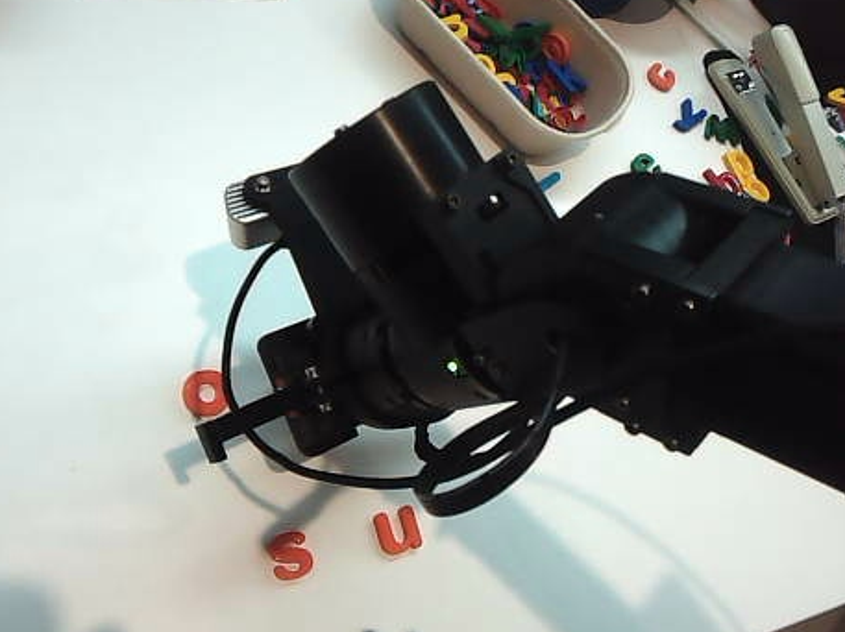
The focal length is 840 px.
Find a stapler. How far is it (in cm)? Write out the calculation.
Position in the image: (796, 143)
Opposite edges: (756, 66), (821, 221)
Apparent size = sqrt((821 - 756)^2 + (221 - 66)^2) = 168 px
Actual size: about 13.8 cm
Depth = focal length * actual size / apparent size = 840 * 13.8 / 168 = 69.0 cm
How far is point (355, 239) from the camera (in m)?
0.28
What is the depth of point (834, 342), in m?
0.21
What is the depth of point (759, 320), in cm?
21.4
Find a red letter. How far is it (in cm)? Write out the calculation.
Position in the image: (287, 549)
Opposite edges: (283, 532), (297, 578)
Apparent size = sqrt((297 - 283)^2 + (578 - 532)^2) = 48 px
Actual size: about 2.4 cm
Depth = focal length * actual size / apparent size = 840 * 2.4 / 48 = 42.0 cm
